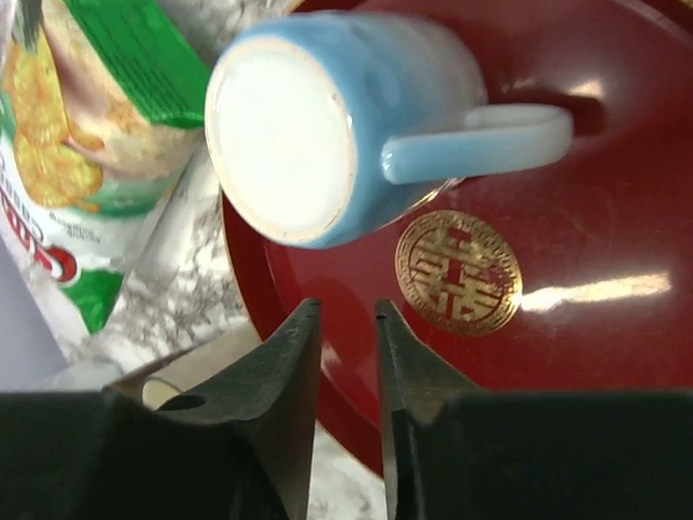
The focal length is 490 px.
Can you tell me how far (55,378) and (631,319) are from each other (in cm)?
61.0

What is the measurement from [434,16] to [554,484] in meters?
0.215

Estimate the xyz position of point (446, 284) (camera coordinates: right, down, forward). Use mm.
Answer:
(53, 13, 256)

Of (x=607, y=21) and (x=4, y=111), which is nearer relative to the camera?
(x=607, y=21)

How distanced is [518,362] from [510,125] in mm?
139

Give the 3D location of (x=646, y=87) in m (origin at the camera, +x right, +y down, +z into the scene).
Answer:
(0.109, -0.063, 0.170)

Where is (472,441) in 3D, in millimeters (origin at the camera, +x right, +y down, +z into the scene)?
(10, 14, 39)

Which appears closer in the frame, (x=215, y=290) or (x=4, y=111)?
(x=4, y=111)

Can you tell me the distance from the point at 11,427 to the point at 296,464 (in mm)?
85

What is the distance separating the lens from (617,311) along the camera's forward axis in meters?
0.206

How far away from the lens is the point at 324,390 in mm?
342

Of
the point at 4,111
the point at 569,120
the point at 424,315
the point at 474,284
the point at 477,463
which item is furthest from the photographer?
the point at 4,111

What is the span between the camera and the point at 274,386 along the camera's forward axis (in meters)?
0.088

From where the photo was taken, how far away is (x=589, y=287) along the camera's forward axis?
21.0 cm

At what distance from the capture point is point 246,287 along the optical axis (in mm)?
332

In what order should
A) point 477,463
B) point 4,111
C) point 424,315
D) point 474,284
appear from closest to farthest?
point 477,463, point 474,284, point 424,315, point 4,111

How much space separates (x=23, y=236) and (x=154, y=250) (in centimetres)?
9.7

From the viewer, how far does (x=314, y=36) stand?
14.8 centimetres

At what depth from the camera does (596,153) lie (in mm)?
188

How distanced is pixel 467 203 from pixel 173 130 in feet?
0.527

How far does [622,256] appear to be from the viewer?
0.197 m

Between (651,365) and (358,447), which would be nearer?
(651,365)

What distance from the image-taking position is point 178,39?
0.269 meters
